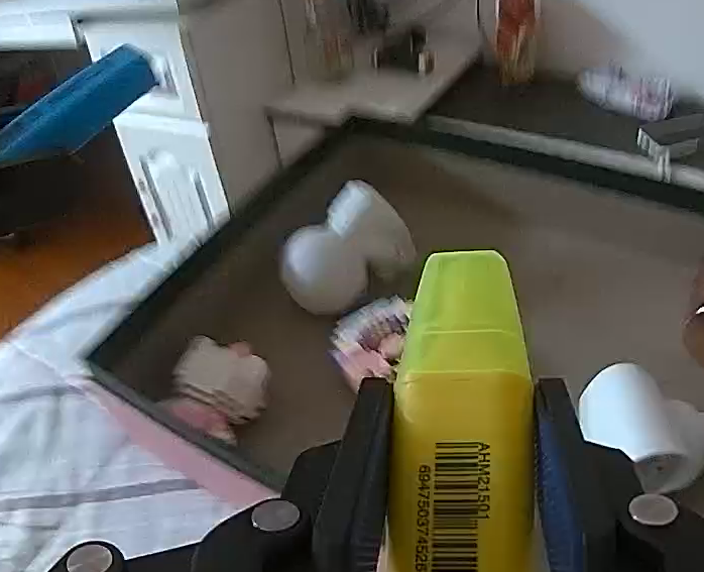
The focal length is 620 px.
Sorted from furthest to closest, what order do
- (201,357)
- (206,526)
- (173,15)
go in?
1. (173,15)
2. (201,357)
3. (206,526)

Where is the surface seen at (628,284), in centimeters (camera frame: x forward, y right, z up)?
(31.2, 14.8, -0.1)

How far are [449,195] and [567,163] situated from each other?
80 millimetres

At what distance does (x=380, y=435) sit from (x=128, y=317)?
8.21 inches

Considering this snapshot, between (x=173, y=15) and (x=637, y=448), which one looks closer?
(x=637, y=448)

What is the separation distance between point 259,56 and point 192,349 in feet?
3.06

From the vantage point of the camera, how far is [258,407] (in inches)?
11.06

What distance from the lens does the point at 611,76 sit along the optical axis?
43.56 inches

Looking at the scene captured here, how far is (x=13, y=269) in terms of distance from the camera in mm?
1637

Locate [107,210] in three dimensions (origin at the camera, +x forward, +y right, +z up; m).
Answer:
(1.770, -0.744, 0.214)

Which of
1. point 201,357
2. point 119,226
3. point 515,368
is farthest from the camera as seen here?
point 119,226

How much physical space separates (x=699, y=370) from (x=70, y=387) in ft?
1.07

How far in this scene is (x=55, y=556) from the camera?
0.801 ft

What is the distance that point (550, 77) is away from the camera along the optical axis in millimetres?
1169

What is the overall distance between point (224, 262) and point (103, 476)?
0.413 feet

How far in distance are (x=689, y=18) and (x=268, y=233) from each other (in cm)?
102.6

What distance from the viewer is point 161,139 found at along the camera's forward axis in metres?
1.13

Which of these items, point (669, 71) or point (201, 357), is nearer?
point (201, 357)

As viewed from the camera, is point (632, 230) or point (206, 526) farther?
point (632, 230)

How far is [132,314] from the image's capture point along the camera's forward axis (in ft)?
0.91

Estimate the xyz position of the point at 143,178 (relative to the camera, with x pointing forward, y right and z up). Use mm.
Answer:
(1252, -445, 218)

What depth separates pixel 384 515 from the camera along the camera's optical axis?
0.10 meters

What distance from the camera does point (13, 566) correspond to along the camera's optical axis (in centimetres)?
24.0
